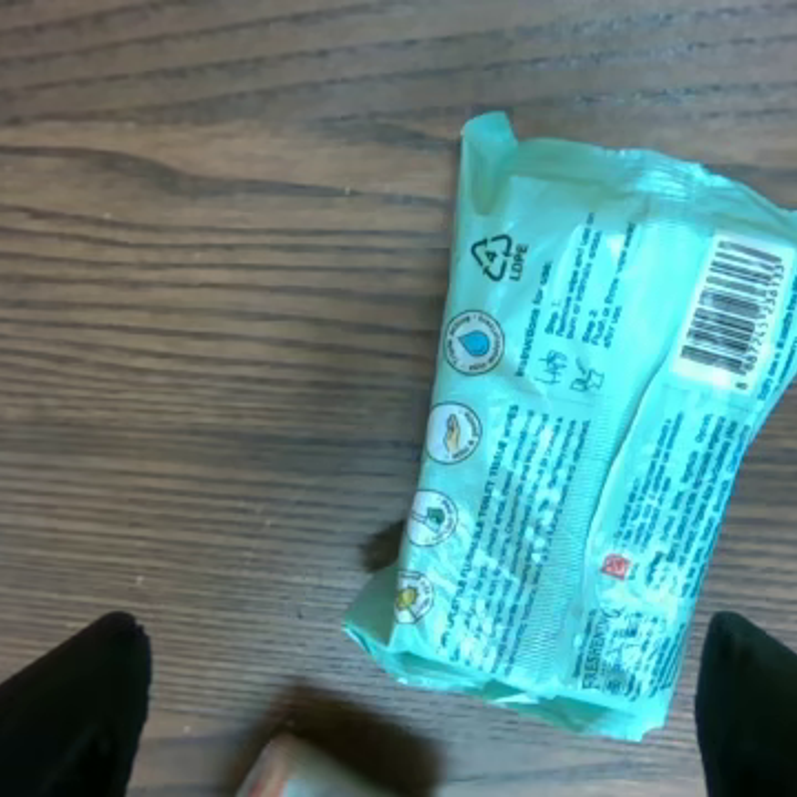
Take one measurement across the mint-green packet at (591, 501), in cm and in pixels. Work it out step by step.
True span ≈ 12.5 cm
Edges: (540, 715), (673, 160)
Span in the image = √((673 - 540)² + (715 - 160)²) = 571 px
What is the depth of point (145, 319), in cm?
17.6
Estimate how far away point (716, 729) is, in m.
0.086
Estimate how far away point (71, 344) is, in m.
0.181
